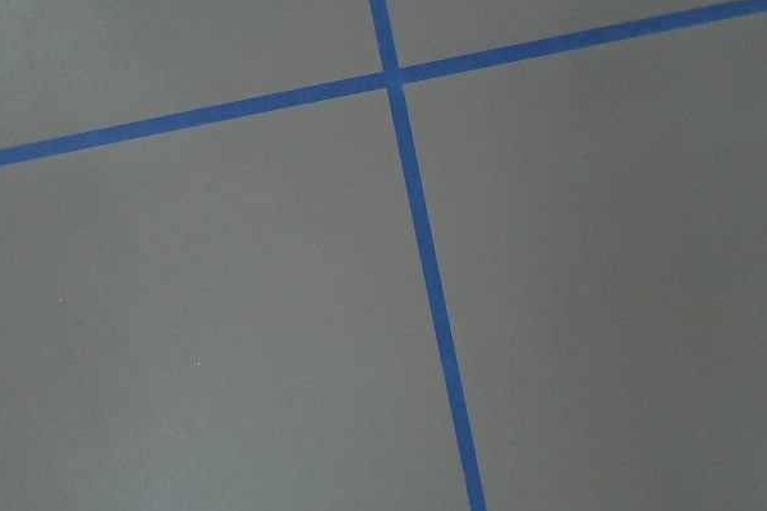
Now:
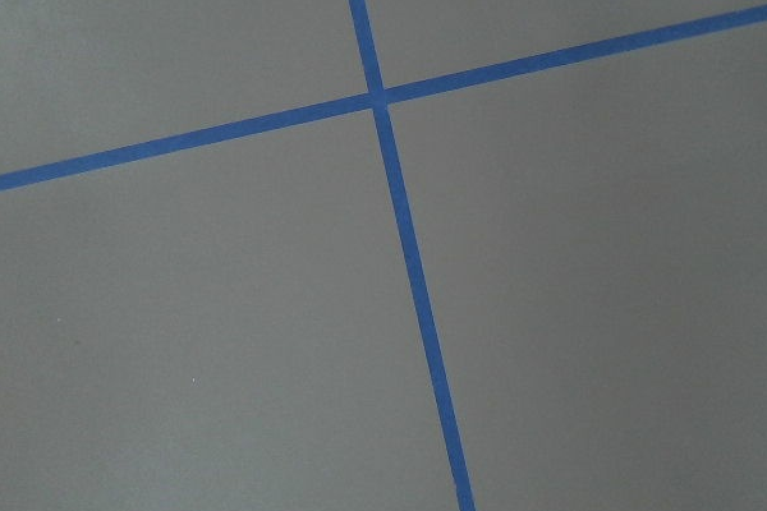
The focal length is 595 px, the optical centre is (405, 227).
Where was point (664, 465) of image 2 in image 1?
[678, 460]
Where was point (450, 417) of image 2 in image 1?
[461, 407]
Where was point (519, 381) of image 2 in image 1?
[532, 371]
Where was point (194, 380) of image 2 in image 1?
[199, 364]
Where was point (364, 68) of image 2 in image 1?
[380, 46]
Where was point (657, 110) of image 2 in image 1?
[681, 95]
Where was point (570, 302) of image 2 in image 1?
[587, 291]
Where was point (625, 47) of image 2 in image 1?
[650, 30]
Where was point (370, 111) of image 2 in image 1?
[384, 91]
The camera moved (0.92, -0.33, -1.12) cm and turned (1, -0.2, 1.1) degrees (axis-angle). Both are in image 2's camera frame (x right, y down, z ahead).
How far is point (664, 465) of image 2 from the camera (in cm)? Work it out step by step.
Same point in image 1: (678, 460)
Lens distortion: small
Without the rotation = (678, 460) rotated by (-1, 0.2, -1.1) degrees = (687, 467)
Shift in x = 687 - 664 = 23 px
Pixels from centre = 687 - 405 = 282 px
Depth = (focal length * move right - pixels from centre * move ahead) / shift = (595 * 0.92 - 282 * (-1.12)) / 23 = (547.4 - (-315.84)) / 23 = 863.24 / 23 = 37.5 cm
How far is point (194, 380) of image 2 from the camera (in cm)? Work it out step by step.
Same point in image 1: (199, 364)
Lens distortion: small
Without the rotation = (199, 364) rotated by (-1, 0.2, -1.1) degrees = (203, 379)
Shift in x = 203 - 194 = 9 px, too small to triangulate
Depth: about 38.4 cm
